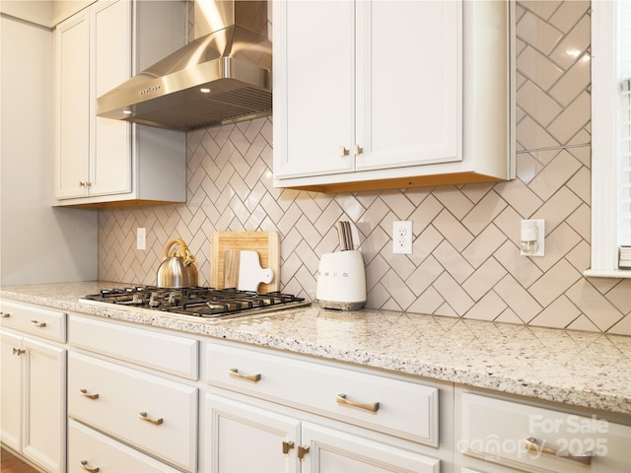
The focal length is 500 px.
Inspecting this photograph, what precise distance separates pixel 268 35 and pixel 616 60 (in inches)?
58.9

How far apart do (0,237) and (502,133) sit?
2848 millimetres

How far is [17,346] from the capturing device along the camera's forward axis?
2578mm

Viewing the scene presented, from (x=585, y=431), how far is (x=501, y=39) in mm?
1207

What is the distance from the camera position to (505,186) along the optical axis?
168 cm

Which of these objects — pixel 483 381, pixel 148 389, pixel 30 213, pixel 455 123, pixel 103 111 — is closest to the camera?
pixel 483 381

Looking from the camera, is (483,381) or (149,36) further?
(149,36)

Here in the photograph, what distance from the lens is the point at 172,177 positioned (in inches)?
108

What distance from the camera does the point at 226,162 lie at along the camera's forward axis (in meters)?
2.58

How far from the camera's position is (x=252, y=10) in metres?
2.38

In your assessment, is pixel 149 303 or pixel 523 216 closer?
pixel 523 216

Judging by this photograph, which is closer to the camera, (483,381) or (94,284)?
(483,381)

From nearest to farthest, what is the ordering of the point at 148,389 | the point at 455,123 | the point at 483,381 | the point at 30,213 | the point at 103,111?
the point at 483,381 < the point at 455,123 < the point at 148,389 < the point at 103,111 < the point at 30,213

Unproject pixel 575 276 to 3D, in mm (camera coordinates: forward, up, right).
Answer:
(1547, -124, 809)

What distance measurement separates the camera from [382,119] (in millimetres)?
1612

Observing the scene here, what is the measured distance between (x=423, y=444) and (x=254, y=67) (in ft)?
4.78

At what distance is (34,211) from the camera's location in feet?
10.2

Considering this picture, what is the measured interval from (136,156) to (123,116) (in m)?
0.23

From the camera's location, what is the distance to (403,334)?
146 cm

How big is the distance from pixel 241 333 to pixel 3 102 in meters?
2.44

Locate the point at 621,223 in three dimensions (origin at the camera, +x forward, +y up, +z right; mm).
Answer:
(1489, 40, 918)

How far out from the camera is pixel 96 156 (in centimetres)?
283

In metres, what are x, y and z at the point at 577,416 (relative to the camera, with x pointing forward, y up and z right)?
(0.97, -0.35, 0.51)
